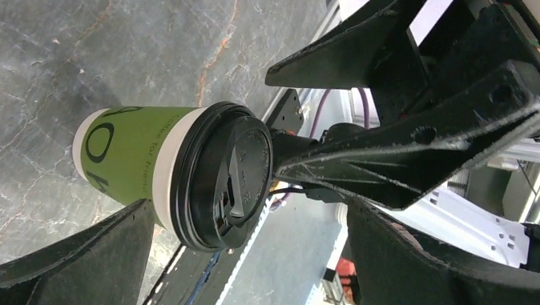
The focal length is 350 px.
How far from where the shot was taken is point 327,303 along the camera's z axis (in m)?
0.877

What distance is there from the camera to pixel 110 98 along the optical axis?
25.2 centimetres

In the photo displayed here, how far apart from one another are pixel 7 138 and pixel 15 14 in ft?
0.235

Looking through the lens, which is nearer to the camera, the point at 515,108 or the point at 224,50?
the point at 515,108

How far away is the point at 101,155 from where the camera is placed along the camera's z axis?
0.209 m

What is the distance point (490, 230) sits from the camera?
39.3 cm

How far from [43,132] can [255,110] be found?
0.257 metres

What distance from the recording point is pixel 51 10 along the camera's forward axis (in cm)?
20.7

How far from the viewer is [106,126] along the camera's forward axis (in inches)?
8.56

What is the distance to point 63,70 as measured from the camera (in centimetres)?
21.9

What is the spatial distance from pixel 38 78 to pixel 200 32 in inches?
6.12

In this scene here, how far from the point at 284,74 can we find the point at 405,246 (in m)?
0.160

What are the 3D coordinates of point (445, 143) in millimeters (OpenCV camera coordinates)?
(79, -4, 160)

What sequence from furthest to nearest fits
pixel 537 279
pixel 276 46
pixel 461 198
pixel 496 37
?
1. pixel 276 46
2. pixel 461 198
3. pixel 496 37
4. pixel 537 279

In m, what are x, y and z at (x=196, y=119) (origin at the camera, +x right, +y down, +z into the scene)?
(-0.039, -0.017, 0.183)

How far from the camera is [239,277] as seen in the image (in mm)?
465

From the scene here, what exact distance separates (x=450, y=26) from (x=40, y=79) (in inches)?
9.73

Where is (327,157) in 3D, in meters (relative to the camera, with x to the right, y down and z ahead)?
(0.030, 0.003, 0.184)

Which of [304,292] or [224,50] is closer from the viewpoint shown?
[224,50]

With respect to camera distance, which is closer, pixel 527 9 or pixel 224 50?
pixel 527 9

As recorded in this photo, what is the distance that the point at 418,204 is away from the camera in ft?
1.250

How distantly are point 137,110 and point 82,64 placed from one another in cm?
5.3

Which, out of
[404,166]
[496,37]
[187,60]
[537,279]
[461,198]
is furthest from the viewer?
[461,198]
